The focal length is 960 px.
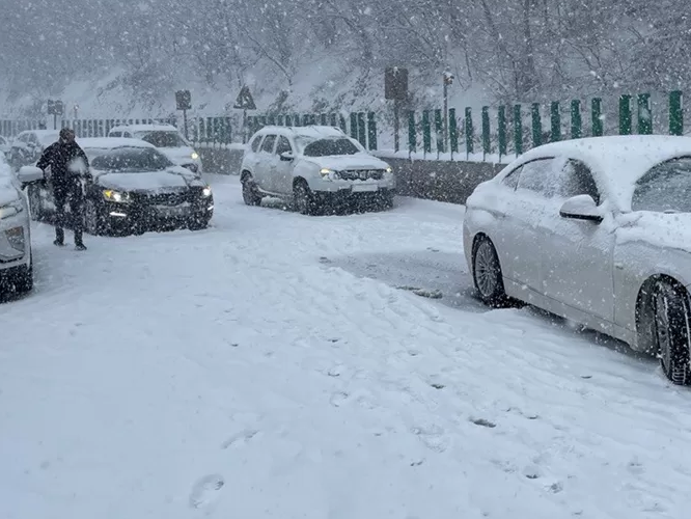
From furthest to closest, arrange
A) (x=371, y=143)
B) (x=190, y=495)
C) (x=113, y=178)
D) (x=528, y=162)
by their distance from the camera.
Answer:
1. (x=371, y=143)
2. (x=113, y=178)
3. (x=528, y=162)
4. (x=190, y=495)

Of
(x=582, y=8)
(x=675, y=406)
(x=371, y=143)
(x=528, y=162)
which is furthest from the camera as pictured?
(x=582, y=8)

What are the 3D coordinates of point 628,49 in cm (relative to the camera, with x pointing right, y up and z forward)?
(931, 692, 3102)

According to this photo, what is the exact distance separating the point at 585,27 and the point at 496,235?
80.3 ft

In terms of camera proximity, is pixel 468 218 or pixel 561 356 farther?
pixel 468 218

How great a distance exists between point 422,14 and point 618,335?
1291 inches

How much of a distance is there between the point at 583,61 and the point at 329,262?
75.7ft

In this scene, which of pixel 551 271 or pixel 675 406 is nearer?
pixel 675 406

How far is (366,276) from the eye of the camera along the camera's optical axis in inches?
425

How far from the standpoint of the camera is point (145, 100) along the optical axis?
66.3 m

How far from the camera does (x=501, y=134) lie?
17729mm

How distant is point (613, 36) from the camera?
104 ft

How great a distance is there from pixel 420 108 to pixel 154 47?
36.8m

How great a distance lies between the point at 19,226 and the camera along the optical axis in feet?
33.0

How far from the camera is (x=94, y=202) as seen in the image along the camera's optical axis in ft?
52.6

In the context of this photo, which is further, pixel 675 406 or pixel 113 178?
pixel 113 178

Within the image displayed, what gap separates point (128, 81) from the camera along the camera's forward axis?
70277 mm

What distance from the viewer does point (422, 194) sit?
2034 cm

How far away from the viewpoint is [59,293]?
34.4ft

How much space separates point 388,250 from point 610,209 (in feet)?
20.2

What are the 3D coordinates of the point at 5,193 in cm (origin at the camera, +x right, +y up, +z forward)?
(-349, 68, 1019)

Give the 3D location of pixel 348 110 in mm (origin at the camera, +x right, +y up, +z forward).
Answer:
(133, 6382, 41244)

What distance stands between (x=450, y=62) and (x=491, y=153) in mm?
20320
